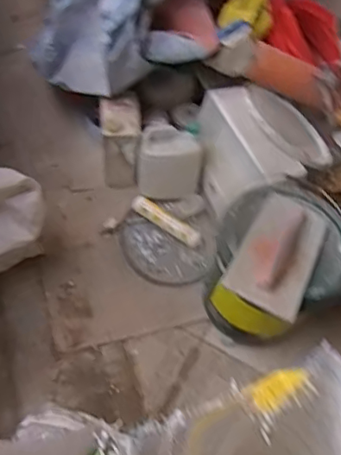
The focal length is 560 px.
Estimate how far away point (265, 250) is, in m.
1.154
